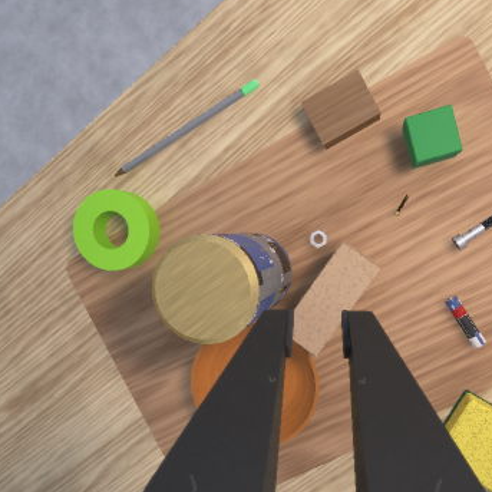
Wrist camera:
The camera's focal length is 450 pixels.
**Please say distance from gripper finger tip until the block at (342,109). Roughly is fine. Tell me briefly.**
Looks like 259mm.

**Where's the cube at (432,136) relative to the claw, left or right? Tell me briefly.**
Right, no doubt.

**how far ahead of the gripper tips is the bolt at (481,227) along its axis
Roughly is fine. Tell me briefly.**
Around 219mm forward.

